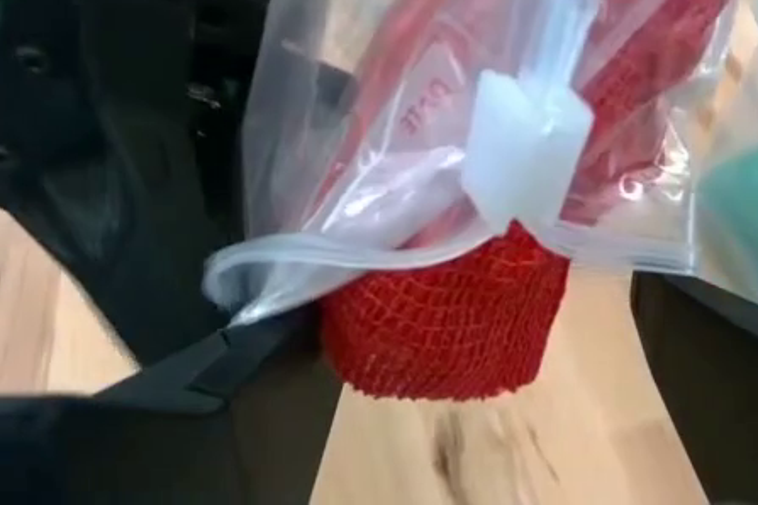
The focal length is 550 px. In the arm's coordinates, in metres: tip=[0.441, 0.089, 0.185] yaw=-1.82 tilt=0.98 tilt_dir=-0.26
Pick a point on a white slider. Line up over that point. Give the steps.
White slider: at (524, 149)
Spot straight below the gripper: (498, 290)
Error right in the picture ≈ 0.000 m
Error up in the picture ≈ 0.002 m
Picture right, in the arm's axes = (cos(yaw), sin(yaw)) = (cos(-1.82), sin(-1.82)) = (-0.247, -0.969)
Picture up, in the arm's axes = (-sin(yaw), cos(yaw)) = (0.969, -0.247)
Move = error right × picture right + error up × picture up = 0.000 × (-0.247, -0.969) + 0.002 × (0.969, -0.247) = (0.002, 0.000) m
Goal = tip + move = (0.441, 0.089) + (0.002, 0.000) = (0.443, 0.089) m
Distance to move = √(0.002² + 0.000²) = 0.002 m
Lined up before moving (within 0.02 m)? 0.002 < 0.02, so yes
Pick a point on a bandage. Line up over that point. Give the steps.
Bandage: at (473, 294)
Spot straight below the gripper: (498, 290)
Error right in the picture ≈ -0.006 m
Error up in the picture ≈ -0.010 m
Picture right, in the arm's axes = (cos(yaw), sin(yaw)) = (cos(-1.82), sin(-1.82)) = (-0.247, -0.969)
Picture up, in the arm's axes = (-sin(yaw), cos(yaw)) = (0.969, -0.247)
Move = error right × picture right + error up × picture up = -0.006 × (-0.247, -0.969) + (-0.010) × (0.969, -0.247) = (-0.008, 0.008) m
Goal = tip + move = (0.441, 0.089) + (-0.008, 0.008) = (0.433, 0.097) m
Distance to move = √((-0.008)² + 0.008²) = 0.011 m
Lined up before moving (within 0.02 m)? 0.011 < 0.02, so yes
